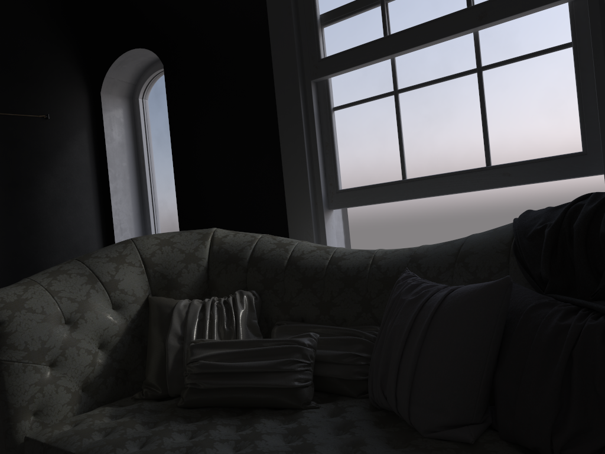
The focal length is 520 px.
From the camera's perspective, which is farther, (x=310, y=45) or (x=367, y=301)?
(x=310, y=45)

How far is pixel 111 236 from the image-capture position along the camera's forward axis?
171 inches

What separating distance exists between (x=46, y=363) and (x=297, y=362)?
1.01m

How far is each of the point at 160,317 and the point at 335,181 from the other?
121 centimetres

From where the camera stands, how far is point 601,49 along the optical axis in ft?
6.72

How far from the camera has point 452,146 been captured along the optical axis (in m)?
2.51

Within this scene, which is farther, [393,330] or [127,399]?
[127,399]

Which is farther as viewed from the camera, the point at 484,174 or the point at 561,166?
the point at 484,174

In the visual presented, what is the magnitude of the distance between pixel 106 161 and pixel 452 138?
297 cm

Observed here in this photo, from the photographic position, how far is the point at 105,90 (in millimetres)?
4350

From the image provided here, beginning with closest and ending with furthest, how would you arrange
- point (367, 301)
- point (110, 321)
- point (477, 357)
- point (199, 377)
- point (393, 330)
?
1. point (477, 357)
2. point (393, 330)
3. point (199, 377)
4. point (367, 301)
5. point (110, 321)

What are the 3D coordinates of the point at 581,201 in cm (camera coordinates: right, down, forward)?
(89, -12, 167)

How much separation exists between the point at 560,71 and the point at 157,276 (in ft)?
6.54

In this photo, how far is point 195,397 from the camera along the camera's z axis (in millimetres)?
1903

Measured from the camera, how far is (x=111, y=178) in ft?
14.3

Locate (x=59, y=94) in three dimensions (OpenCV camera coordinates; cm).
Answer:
(-192, -113, 415)

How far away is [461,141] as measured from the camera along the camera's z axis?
97.9 inches

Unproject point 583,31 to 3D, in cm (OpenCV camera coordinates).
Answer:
(114, -84, 213)

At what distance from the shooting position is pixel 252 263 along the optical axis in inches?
96.6

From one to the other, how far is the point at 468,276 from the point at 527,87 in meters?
1.00

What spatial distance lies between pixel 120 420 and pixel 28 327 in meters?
0.54

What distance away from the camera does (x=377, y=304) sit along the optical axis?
2.05m

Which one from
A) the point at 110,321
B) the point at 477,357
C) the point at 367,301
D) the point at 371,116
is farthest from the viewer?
the point at 371,116
